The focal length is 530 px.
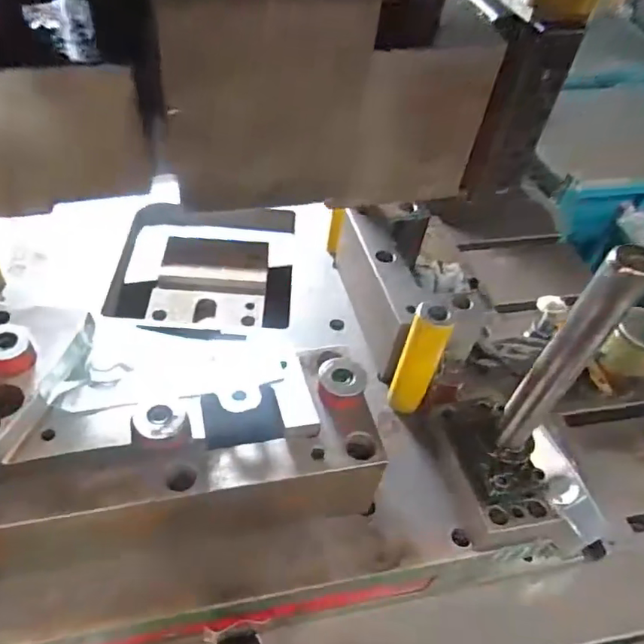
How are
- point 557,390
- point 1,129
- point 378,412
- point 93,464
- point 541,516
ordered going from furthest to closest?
point 378,412
point 541,516
point 557,390
point 93,464
point 1,129

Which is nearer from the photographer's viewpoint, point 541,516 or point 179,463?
point 179,463

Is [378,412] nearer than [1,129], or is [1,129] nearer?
[1,129]

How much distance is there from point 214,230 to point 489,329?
1.525 ft

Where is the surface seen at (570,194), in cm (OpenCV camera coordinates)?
(87.3, -41.7, 212.4)

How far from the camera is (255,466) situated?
1.458 ft

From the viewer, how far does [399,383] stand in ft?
1.984

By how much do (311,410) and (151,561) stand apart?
21.0 cm

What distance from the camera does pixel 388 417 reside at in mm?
619

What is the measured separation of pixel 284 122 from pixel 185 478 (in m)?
0.309

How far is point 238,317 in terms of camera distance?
2.544ft

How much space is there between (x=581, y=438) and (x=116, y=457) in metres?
0.658

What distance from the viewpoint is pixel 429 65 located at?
271 millimetres

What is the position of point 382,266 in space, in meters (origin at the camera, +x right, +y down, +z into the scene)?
(0.066, -0.055, 0.657)

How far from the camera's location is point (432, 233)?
1.074 m

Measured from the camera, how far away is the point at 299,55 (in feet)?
0.633

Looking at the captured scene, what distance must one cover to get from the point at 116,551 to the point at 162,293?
0.437 metres

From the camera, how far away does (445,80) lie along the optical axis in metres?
0.277

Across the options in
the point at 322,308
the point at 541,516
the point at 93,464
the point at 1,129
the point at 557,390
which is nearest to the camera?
the point at 1,129

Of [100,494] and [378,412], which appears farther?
[378,412]

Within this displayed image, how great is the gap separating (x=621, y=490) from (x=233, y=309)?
63.5 centimetres

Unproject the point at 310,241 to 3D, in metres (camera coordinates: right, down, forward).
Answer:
(-0.023, -0.107, 0.820)

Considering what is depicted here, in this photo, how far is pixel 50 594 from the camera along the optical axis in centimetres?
43.5
